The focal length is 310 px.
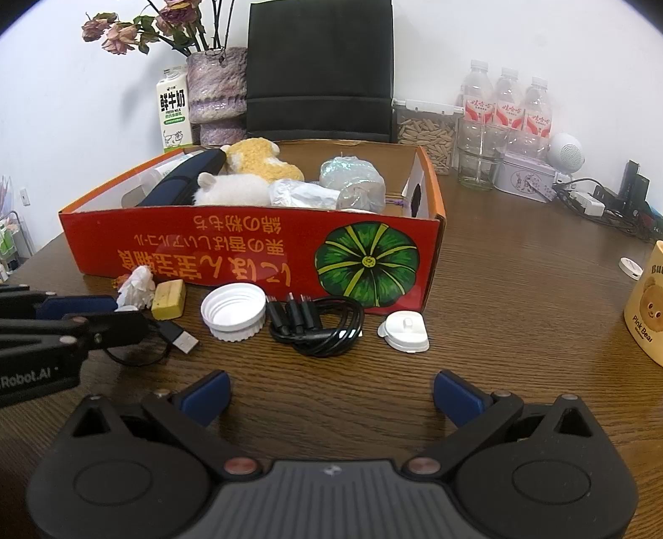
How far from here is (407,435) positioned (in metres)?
0.128

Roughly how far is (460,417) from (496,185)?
18.24 inches

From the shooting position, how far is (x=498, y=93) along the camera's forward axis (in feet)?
1.465

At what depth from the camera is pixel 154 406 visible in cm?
7.2

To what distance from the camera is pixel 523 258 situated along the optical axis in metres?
0.267

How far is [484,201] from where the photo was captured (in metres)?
0.396

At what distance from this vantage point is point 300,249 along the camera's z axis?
17.9cm

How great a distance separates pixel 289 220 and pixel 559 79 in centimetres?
64.1

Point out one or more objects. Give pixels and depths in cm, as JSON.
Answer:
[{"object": "USB plug", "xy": [184, 339], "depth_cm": 16.8}]

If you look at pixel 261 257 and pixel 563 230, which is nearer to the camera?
pixel 261 257

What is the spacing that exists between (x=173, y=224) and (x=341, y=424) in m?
0.158

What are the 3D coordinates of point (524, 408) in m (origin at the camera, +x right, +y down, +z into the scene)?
(0.059, 0.041, 0.075)

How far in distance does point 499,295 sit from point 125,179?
0.396m

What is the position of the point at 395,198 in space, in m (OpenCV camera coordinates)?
(0.077, -0.087, 0.369)

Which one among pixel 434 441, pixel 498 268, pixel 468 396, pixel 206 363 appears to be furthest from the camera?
pixel 498 268

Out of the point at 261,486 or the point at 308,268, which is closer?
the point at 261,486

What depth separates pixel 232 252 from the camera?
0.623 feet

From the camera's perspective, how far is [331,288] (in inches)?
7.52
